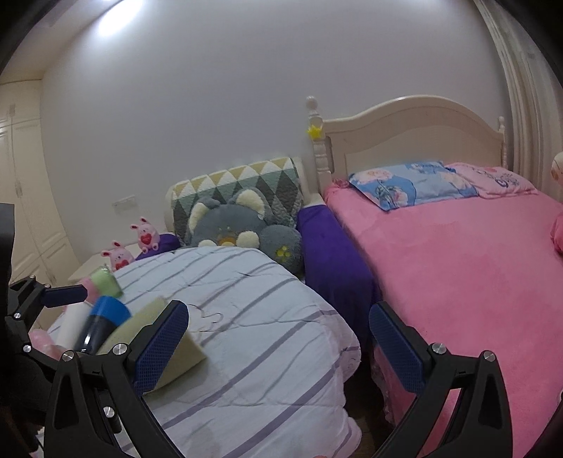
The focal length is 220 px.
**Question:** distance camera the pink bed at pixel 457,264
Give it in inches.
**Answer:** 16.1 in

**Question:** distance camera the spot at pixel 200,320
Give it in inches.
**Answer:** 9.8 in

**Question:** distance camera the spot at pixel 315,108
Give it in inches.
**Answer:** 36.7 in

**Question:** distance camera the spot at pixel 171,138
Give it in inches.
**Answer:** 40.2 in

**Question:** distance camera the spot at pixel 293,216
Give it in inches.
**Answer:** 38.1 in

